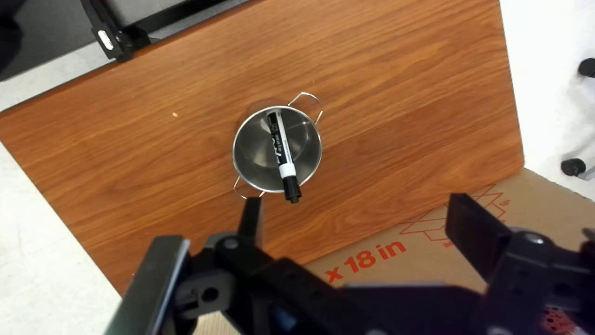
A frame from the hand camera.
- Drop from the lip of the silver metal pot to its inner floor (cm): 6
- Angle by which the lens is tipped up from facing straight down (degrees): 22
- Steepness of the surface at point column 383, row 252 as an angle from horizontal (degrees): 88
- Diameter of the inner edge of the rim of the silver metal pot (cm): 9
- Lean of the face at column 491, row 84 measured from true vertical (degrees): 90
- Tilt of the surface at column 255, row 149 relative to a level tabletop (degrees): 8
